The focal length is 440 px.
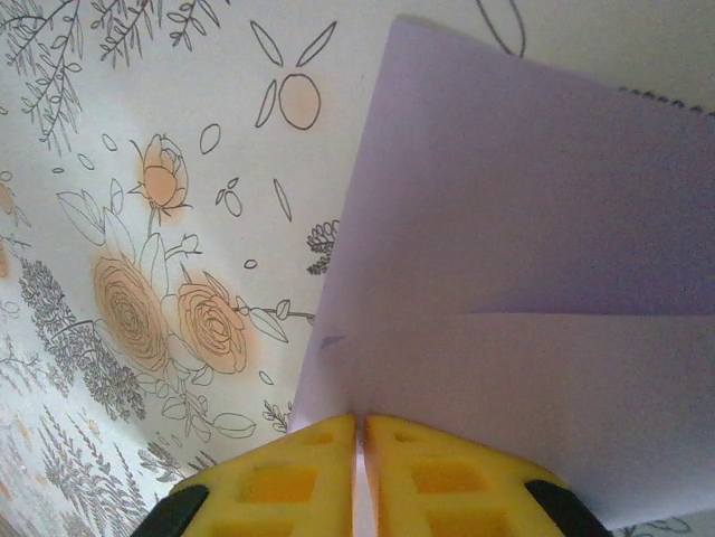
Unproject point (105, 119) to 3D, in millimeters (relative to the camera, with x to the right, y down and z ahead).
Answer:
(-64, -37, 108)

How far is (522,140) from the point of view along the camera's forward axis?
0.057m

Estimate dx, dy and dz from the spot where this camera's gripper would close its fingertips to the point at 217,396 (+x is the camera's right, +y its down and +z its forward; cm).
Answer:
(-4.2, 0.1, 3.0)

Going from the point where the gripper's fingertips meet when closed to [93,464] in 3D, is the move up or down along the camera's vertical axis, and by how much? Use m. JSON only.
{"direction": "down", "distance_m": 0.061}

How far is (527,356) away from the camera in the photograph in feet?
0.218

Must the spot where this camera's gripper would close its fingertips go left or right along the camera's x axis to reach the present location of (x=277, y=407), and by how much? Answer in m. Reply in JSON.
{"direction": "left", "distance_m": 0.022}

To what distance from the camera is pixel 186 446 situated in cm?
14.7

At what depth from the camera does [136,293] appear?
0.129 metres

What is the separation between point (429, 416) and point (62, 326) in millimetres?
162

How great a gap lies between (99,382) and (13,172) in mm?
83

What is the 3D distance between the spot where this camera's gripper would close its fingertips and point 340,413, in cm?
0.7

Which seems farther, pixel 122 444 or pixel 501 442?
pixel 122 444

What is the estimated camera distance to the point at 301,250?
0.283ft

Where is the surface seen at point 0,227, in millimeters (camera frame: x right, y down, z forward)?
(-146, -16, 175)

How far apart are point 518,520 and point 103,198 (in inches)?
4.96

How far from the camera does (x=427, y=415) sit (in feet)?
0.264

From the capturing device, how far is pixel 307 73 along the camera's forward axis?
72mm

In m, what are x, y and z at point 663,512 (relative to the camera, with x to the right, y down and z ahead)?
(0.043, 0.035, 0.061)

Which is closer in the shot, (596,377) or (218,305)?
(596,377)

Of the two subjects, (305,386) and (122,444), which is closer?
(305,386)

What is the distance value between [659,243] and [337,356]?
5.8 cm

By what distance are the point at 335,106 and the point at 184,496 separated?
63 mm

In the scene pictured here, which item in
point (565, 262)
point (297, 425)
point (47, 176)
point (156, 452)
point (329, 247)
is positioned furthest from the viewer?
point (156, 452)

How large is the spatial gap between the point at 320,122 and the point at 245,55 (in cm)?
2.0

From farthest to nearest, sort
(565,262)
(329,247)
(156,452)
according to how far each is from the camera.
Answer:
(156,452)
(329,247)
(565,262)

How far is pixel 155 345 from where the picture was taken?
5.28 inches

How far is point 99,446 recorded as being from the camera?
0.650ft
